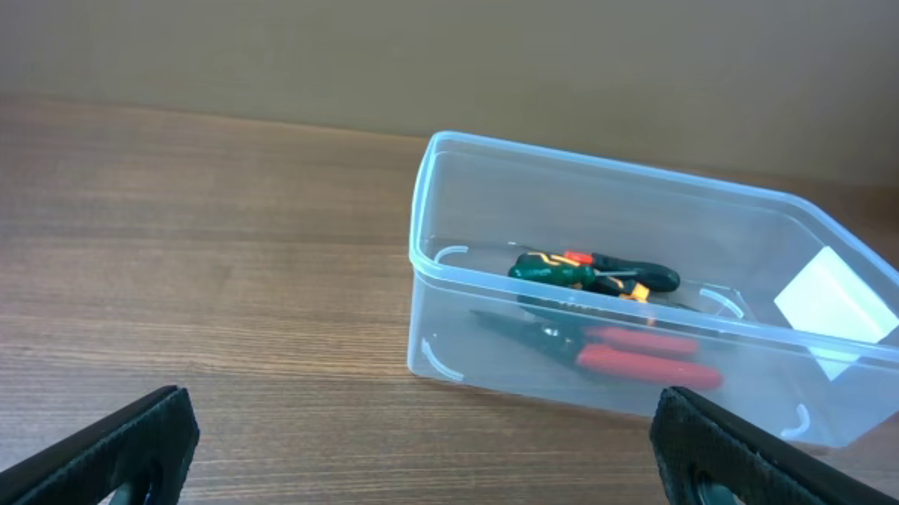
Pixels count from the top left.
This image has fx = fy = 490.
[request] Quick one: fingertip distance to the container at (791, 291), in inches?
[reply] ~16.2 in
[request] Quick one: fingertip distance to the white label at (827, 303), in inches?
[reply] ~15.2 in
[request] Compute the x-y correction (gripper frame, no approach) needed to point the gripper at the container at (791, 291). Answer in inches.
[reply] 11.4 in to the right; 5.3 in down
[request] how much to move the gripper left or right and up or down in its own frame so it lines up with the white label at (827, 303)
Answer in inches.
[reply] 11.4 in to the right; 4.9 in down
